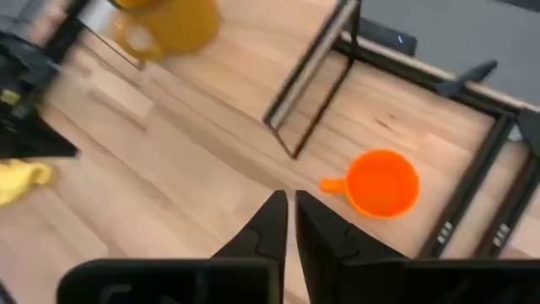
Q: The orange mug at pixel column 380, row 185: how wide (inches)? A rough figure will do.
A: 3 in
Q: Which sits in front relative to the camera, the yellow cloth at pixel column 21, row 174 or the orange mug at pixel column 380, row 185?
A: The orange mug
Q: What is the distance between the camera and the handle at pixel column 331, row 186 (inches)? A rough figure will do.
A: 15 in
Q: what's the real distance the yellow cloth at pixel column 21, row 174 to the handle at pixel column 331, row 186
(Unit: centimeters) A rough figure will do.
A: 62 cm
